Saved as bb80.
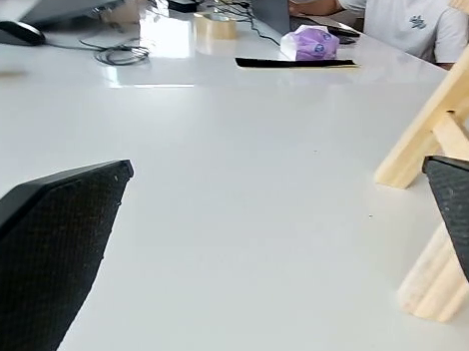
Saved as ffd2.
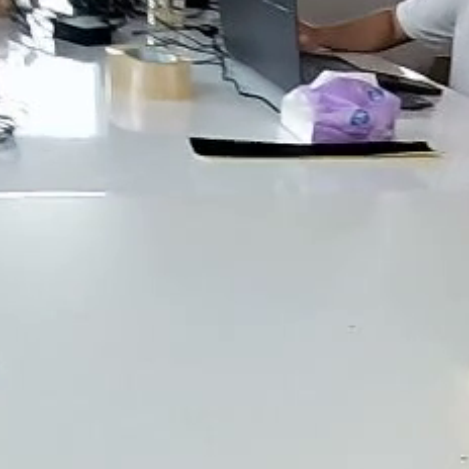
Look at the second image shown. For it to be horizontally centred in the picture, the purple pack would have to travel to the left.
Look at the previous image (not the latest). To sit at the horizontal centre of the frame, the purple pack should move left.
